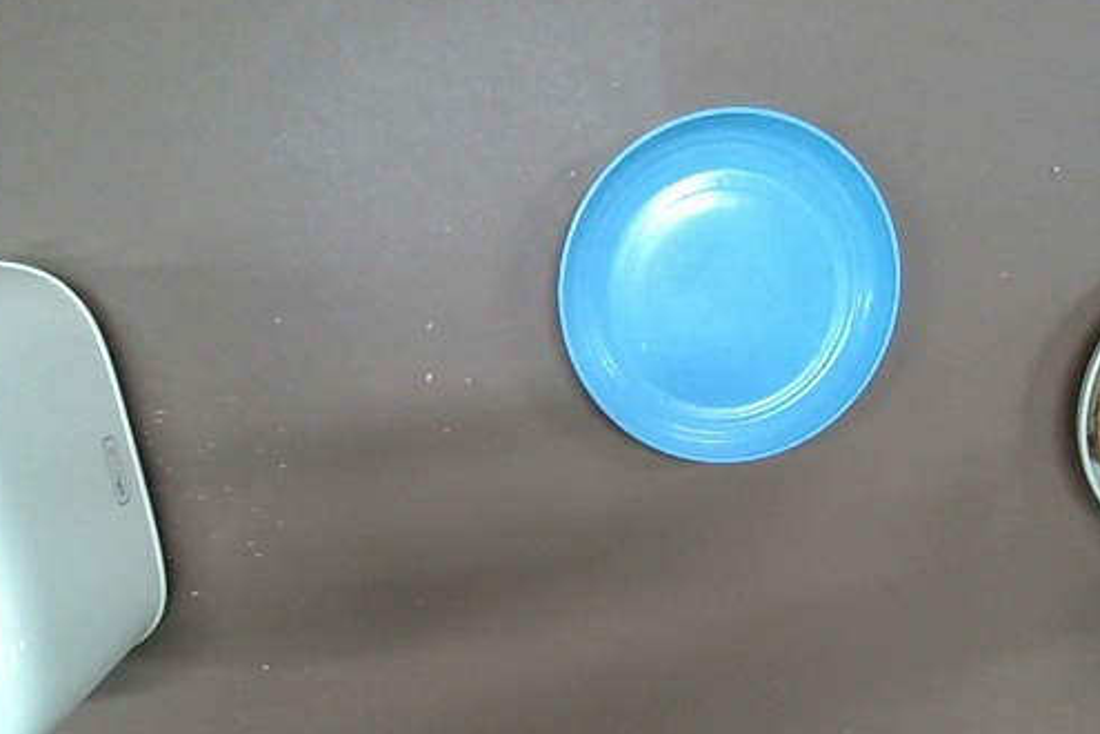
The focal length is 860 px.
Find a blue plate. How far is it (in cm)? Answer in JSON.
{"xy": [732, 265], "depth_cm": 49.9}
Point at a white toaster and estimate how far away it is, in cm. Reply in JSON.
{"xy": [10, 546], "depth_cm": 36.4}
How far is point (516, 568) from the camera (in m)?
0.54
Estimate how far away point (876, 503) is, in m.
0.56
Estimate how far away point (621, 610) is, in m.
0.56
